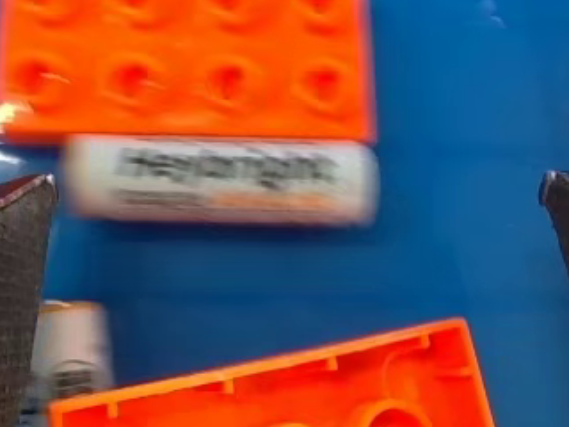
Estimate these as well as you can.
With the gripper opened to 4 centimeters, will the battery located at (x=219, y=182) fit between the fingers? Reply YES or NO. YES
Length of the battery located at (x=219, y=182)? 5.4 centimeters
